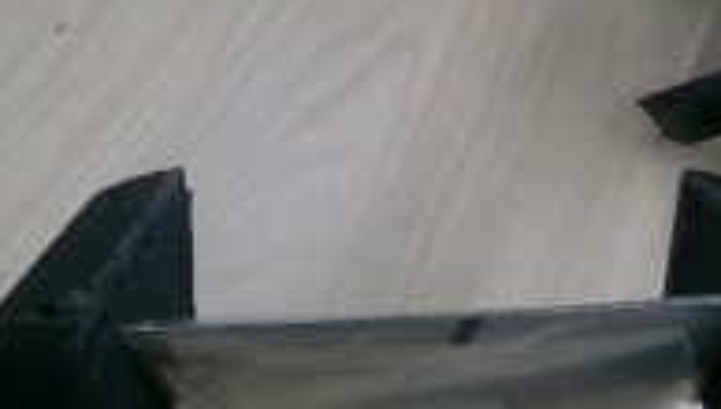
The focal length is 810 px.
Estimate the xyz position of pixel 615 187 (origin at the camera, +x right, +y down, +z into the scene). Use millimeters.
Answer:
(85, -6, 269)

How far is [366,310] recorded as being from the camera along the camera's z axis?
24.3 centimetres

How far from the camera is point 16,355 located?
0.068m

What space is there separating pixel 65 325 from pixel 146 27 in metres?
0.242

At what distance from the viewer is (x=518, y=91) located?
28.7cm

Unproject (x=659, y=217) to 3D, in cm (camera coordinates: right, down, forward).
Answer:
(9.8, 0.4, 26.5)

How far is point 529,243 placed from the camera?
257 millimetres

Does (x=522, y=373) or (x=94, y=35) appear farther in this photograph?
(x=94, y=35)

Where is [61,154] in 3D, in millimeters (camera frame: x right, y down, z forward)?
(-98, -17, 264)

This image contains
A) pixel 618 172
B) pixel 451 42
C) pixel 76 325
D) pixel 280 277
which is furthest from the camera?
pixel 451 42

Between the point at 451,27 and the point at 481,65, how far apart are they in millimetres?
20

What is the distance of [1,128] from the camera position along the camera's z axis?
0.267 meters

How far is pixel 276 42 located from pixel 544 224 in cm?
11.5

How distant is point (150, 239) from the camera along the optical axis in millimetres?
86

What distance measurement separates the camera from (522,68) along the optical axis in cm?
29.2

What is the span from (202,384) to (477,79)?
0.761 ft

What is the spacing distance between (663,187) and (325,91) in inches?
4.71

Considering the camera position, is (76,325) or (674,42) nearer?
(76,325)

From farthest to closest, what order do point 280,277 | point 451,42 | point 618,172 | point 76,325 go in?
point 451,42 > point 618,172 > point 280,277 > point 76,325

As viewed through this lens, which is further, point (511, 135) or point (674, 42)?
point (674, 42)

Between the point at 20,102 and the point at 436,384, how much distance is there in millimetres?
241

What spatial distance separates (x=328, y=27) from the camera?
0.970 ft

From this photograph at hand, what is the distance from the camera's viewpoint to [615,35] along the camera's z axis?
0.992 ft
